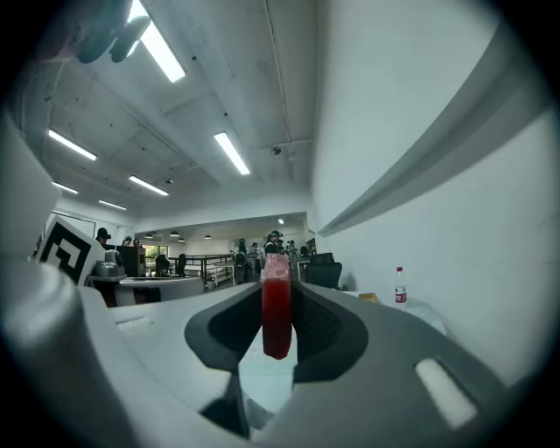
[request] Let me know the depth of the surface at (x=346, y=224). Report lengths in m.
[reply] 1.66
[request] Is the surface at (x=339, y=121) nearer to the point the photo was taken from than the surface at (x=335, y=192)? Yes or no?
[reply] Yes
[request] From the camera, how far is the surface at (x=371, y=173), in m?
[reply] 0.72
